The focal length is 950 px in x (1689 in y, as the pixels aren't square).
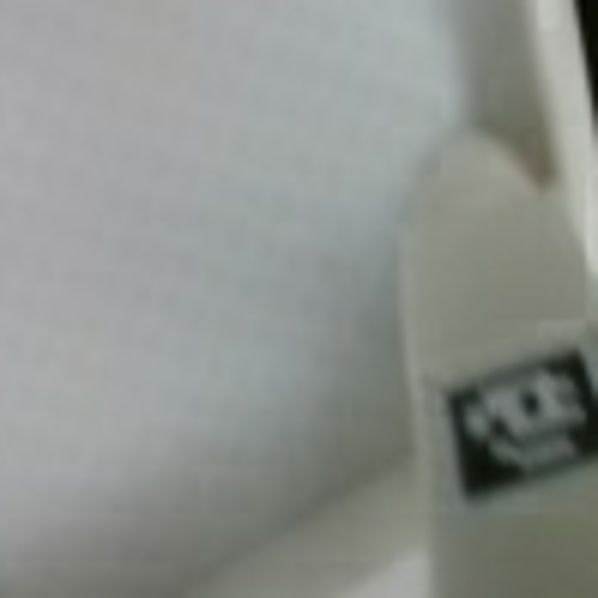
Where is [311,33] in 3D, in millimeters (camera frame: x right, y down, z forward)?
(3, -31, 196)

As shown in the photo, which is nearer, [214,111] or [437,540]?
[437,540]

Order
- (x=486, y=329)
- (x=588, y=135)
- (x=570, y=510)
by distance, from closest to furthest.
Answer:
(x=570, y=510)
(x=486, y=329)
(x=588, y=135)

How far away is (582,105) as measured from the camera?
0.20m

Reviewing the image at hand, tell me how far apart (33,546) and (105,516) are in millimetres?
17

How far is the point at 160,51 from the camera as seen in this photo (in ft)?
0.65

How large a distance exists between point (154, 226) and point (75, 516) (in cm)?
4.3

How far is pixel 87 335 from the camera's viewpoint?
21.2 centimetres

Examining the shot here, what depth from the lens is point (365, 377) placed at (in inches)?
8.26

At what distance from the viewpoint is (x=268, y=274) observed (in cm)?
20.7

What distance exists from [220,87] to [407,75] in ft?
0.13

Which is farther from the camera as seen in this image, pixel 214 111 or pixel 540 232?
pixel 214 111

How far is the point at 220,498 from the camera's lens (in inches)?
8.56

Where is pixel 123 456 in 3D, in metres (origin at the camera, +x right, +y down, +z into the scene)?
(-0.038, 0.020, 0.217)

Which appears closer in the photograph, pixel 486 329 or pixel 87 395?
pixel 486 329

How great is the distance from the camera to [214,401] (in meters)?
0.21

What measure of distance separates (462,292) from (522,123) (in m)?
0.05

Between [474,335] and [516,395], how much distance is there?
0.051 feet

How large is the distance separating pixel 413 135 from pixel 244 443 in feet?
0.18

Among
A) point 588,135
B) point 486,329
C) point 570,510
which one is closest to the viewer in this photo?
point 570,510

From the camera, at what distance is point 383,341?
20.8 centimetres

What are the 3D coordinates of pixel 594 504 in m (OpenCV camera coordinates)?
(0.037, 0.014, 0.115)

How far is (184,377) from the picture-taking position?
0.21 metres
